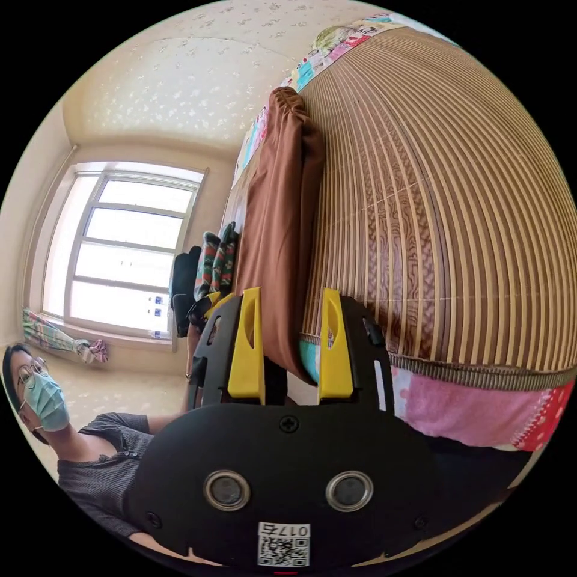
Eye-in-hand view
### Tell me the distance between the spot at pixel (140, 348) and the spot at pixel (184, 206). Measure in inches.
56.8 in

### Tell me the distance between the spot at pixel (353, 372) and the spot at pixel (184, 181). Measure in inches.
83.2 in

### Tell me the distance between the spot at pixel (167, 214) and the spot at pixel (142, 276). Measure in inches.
26.2 in

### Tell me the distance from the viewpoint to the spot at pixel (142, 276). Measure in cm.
122.8 cm

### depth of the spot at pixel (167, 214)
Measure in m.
1.330 m

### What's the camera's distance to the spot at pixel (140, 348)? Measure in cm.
108.8 cm

